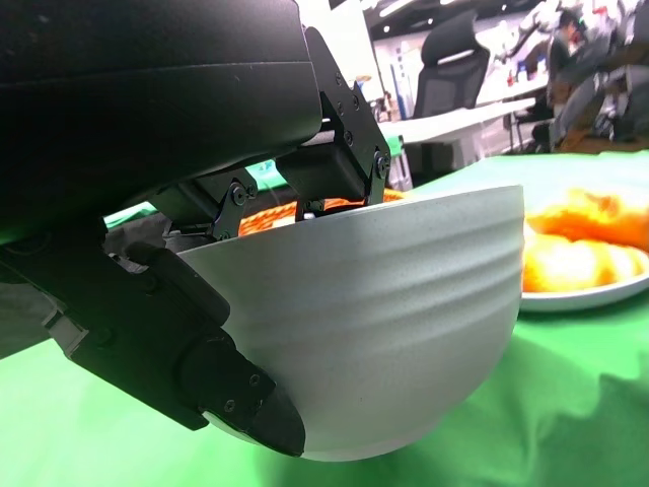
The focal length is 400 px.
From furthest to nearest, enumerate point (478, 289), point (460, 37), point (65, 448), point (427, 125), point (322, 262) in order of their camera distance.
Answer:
1. point (460, 37)
2. point (427, 125)
3. point (65, 448)
4. point (478, 289)
5. point (322, 262)

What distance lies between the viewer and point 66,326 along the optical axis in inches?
2.42

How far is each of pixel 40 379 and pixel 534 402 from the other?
0.50m

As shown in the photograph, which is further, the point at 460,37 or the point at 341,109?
the point at 460,37

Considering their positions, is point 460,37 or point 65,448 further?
point 460,37

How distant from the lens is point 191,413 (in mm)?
74

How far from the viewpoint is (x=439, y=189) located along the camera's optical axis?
0.75 m

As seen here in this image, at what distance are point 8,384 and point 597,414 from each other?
22.97 inches

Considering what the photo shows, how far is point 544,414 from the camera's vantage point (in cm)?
22.9

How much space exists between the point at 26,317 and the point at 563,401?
3.016 feet

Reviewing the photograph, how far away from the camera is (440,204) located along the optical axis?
9.4 cm

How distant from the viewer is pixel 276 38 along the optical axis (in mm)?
66

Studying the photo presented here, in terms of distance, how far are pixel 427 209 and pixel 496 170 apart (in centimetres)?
73.8

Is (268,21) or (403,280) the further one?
(403,280)

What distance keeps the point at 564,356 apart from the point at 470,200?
225mm

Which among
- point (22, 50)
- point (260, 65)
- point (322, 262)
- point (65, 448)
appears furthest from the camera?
point (65, 448)

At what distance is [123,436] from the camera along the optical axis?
12.36 inches

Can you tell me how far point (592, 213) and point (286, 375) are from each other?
30.8 cm

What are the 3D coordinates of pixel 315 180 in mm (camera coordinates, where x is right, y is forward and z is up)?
(-4, 105, 17)

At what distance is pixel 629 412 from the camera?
217 millimetres

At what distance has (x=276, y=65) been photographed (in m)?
0.07

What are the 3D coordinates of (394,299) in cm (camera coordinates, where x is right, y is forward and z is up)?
(1.5, 9.7, -1.3)

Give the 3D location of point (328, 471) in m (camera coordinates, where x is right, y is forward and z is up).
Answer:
(-0.003, 0.234, -0.134)
